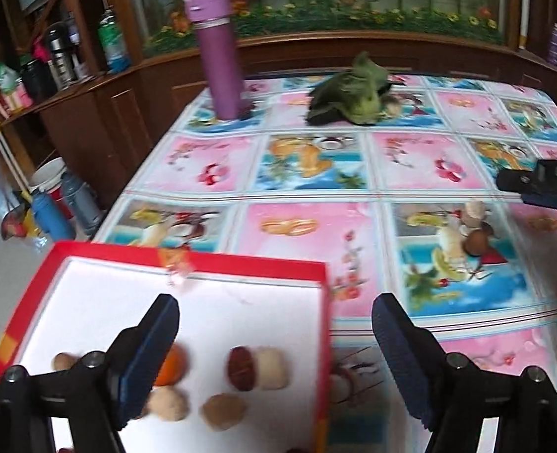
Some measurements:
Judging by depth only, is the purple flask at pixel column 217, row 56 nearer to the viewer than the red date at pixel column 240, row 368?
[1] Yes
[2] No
2
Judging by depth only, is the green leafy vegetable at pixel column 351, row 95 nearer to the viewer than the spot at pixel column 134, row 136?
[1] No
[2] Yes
2
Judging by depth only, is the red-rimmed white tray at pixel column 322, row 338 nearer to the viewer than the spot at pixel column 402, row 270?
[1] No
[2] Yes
2
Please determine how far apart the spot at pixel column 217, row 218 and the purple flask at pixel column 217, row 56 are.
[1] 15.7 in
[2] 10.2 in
2
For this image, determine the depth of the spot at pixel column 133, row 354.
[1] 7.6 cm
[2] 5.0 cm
1
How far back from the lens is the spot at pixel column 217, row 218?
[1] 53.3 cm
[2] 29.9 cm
2
